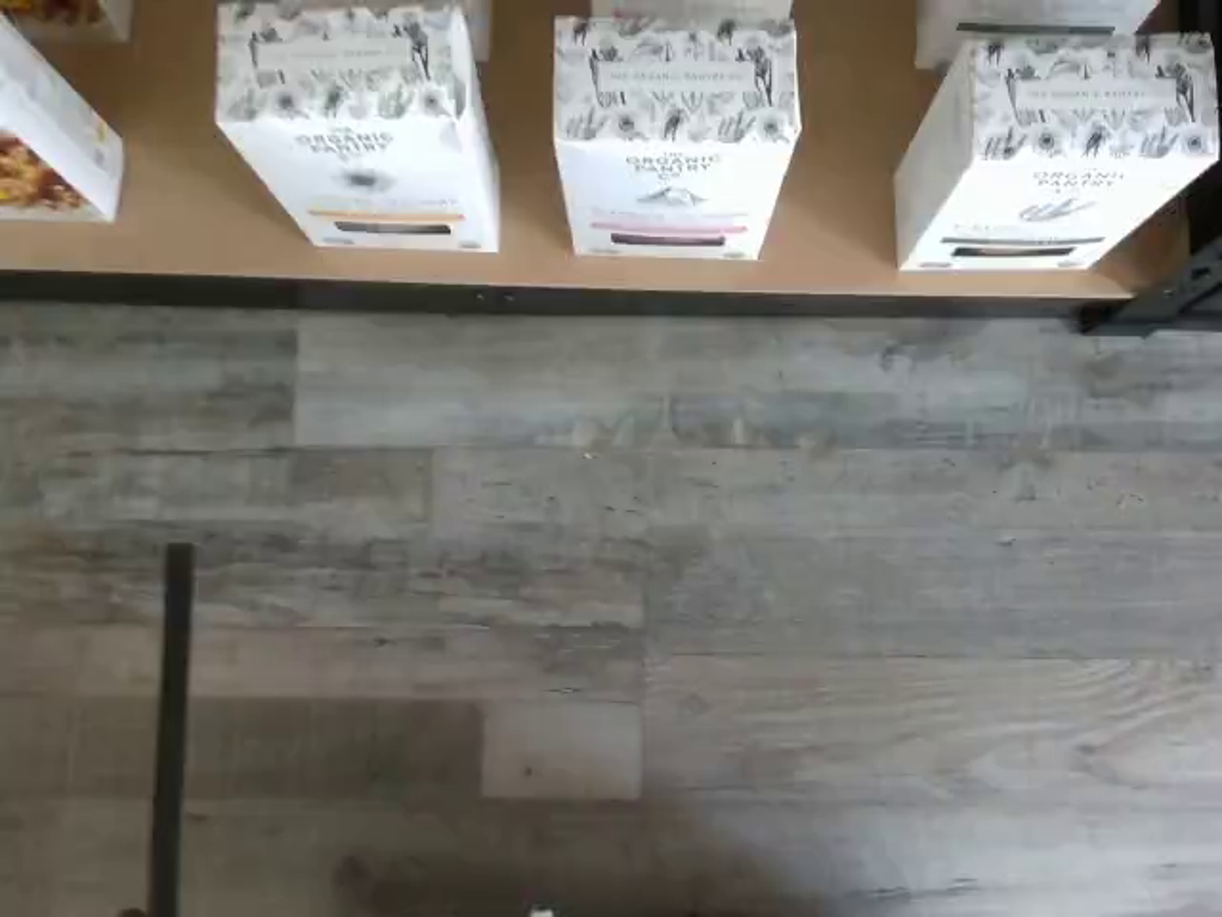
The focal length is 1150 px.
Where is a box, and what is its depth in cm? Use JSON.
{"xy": [676, 115], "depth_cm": 57.0}
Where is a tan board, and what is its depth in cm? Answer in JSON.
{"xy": [197, 214], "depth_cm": 75.6}
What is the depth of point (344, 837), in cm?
76.7
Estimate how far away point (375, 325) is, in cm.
81.6
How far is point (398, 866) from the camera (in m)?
0.764
